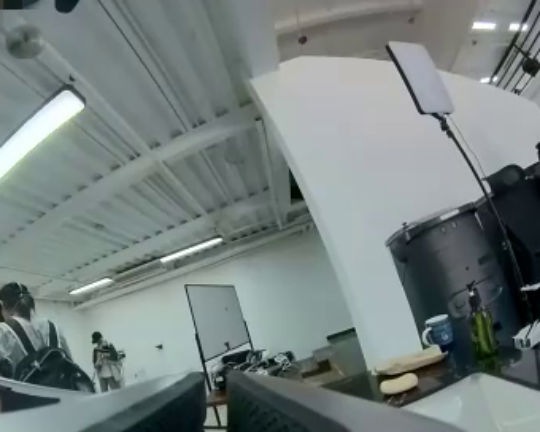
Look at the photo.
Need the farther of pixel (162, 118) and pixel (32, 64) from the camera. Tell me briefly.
Pixel (162, 118), I'd say.
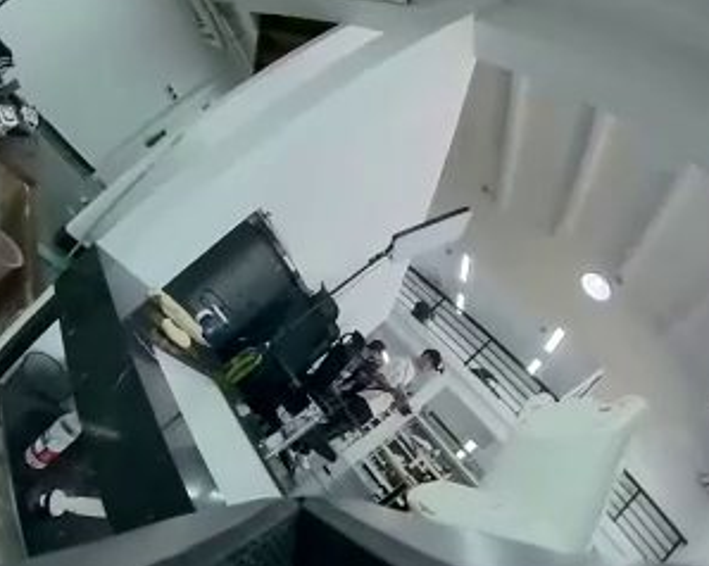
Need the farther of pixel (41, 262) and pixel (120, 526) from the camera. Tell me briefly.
Pixel (41, 262), I'd say.
